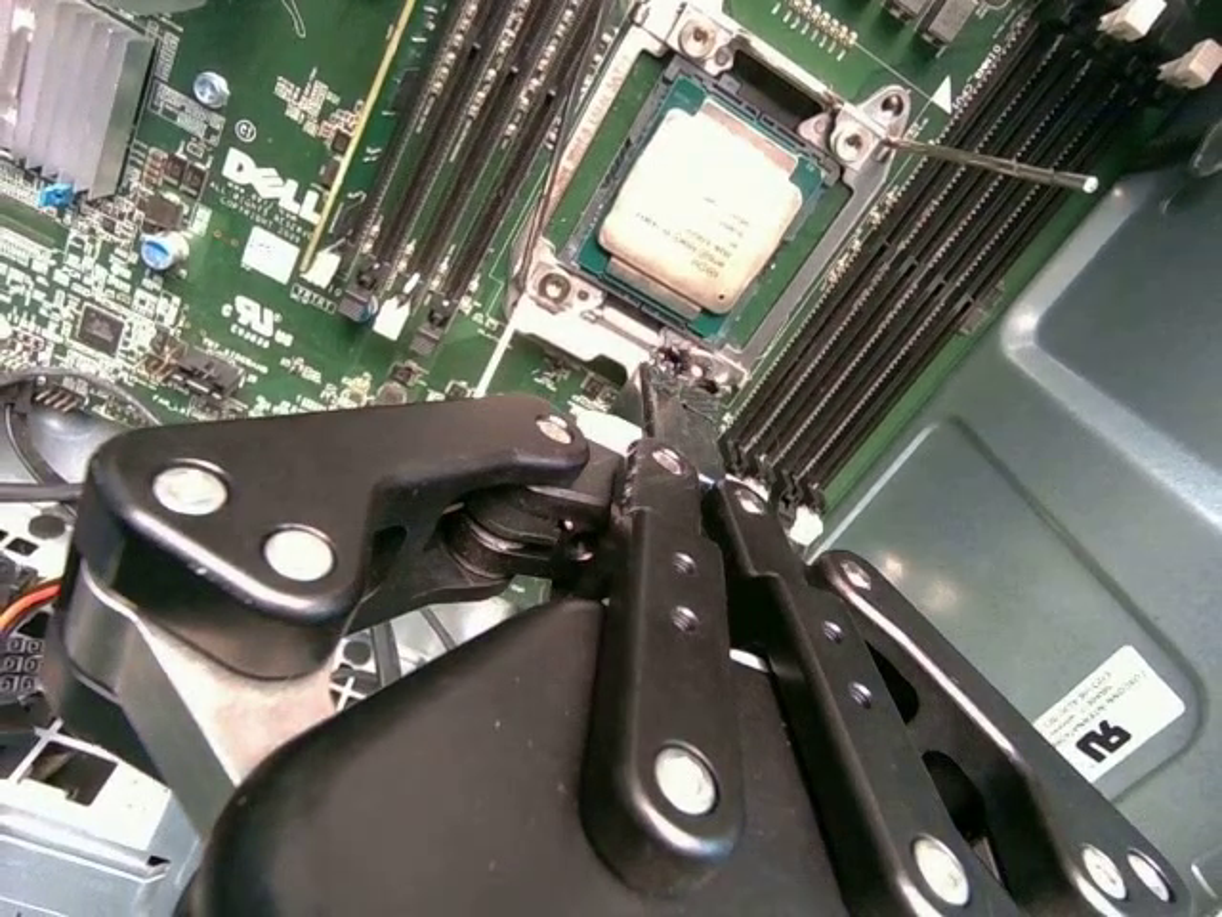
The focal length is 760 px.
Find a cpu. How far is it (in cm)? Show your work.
Location: (711, 199)
Opposite edges: (656, 279), (754, 133)
Size in pixels = sqrt((754 - 656)**2 + (279 - 133)**2) = 176 px
Physical size ~ 4.3 cm
Distance from the camera = focal length * physical size / size in pixels = 760 * 4.3 / 176 = 18.6 cm
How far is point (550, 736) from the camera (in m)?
0.069
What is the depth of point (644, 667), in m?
0.073
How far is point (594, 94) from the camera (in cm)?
18.6
